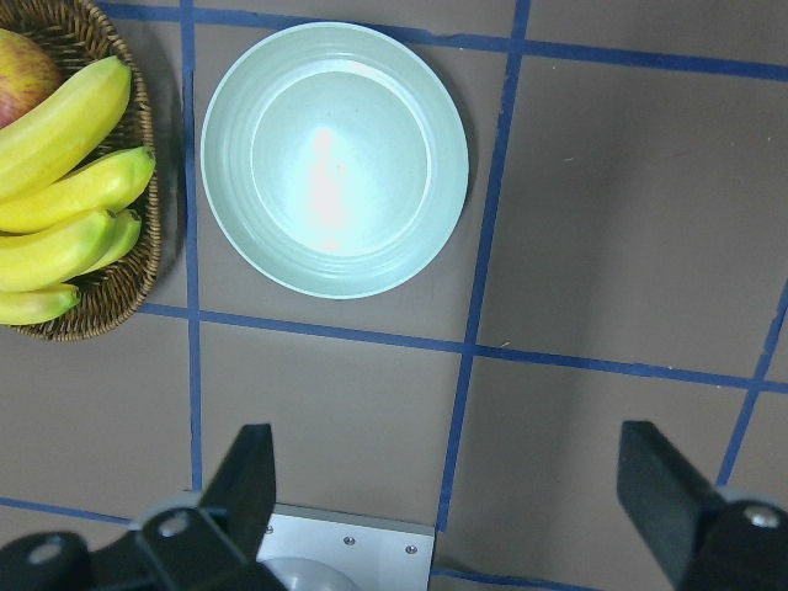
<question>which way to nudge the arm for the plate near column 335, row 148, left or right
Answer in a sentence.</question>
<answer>Measured against the claw, the plate near column 335, row 148 lies left.</answer>
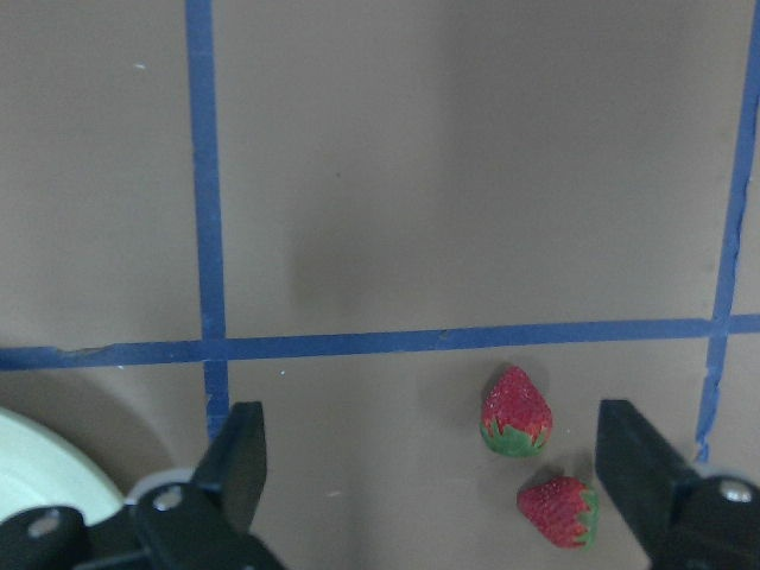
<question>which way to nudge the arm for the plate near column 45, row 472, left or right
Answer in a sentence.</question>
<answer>Measured against the claw, the plate near column 45, row 472 lies left.</answer>
